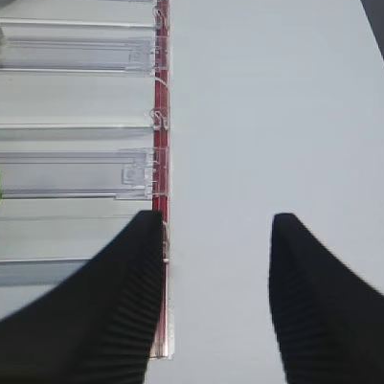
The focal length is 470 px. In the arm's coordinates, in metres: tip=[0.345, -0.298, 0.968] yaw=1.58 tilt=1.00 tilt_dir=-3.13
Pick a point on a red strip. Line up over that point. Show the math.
Red strip: at (160, 68)
Where the gripper would land: (224, 365)
Offset right in the image ≈ -0.052 m
Offset up in the image ≈ 0.228 m
Image right, in the arm's axes = (cos(yaw), sin(yaw)) = (cos(1.58), sin(1.58)) = (-0.009, 1.000)
Image up, in the arm's axes = (-sin(yaw), cos(yaw)) = (-1.000, -0.009)
Move = offset right × image right + offset up × image up = -0.052 × (-0.009, 1.000) + 0.228 × (-1.000, -0.009) = (-0.228, -0.054) m
Goal = tip + move = (0.345, -0.298) + (-0.228, -0.054) = (0.117, -0.352) m
Length of the move = √((-0.228)² + (-0.054)²) = 0.234 m
Already lined up (within 0.02 m)? 0.234 ≥ 0.02, so no
